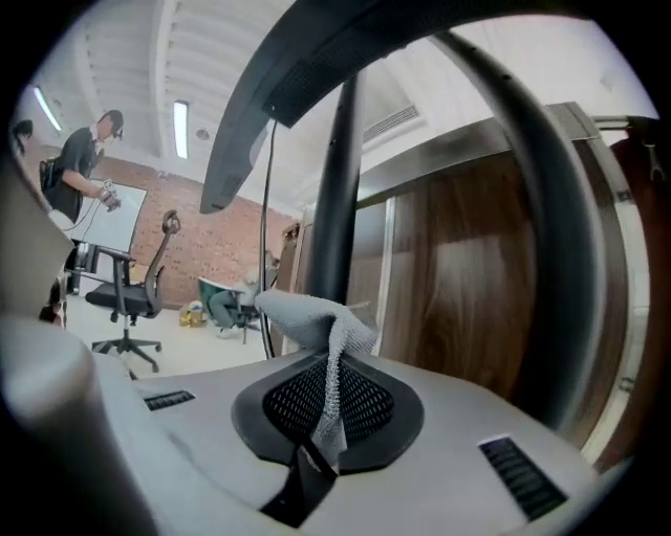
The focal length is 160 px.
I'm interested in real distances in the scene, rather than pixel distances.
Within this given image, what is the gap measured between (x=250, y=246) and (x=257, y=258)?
31.8cm

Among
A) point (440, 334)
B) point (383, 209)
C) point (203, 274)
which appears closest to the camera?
point (440, 334)

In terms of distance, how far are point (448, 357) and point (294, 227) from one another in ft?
2.404

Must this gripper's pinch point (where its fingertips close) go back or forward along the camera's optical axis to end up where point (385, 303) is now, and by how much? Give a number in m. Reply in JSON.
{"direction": "forward", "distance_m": 0.177}

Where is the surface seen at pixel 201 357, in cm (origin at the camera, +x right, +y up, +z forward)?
(-135.3, -93.4, 116.7)

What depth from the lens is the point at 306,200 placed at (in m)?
3.840

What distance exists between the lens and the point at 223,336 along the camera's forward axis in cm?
173.9

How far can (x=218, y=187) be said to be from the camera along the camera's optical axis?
300mm

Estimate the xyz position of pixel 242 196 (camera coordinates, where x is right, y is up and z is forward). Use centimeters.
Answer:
(-217.9, 161.7, 320.8)

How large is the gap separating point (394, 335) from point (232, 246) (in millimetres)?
3741

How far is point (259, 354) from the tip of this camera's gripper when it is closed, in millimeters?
1980

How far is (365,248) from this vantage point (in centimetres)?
35.2

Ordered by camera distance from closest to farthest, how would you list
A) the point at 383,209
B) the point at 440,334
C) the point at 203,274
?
the point at 440,334 → the point at 383,209 → the point at 203,274

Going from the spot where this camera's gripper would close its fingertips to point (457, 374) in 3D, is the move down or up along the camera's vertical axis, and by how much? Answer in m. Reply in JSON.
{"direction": "down", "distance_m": 0.103}

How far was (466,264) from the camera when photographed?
191 mm

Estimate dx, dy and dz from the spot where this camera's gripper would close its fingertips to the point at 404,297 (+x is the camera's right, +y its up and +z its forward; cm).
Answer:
(12.5, -0.3, 15.0)

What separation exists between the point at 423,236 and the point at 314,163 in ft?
10.226

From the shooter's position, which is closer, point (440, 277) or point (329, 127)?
point (440, 277)

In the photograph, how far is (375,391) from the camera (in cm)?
6.7

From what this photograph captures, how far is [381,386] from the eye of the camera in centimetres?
6.5

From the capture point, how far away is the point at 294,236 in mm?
731

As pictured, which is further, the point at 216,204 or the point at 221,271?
the point at 221,271

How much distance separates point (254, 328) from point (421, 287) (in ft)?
8.189

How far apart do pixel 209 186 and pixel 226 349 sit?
1.939 meters

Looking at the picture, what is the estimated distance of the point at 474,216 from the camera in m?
0.189

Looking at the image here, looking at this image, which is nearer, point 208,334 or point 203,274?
point 208,334

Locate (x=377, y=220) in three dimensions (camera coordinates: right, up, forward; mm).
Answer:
(92, 99, 333)
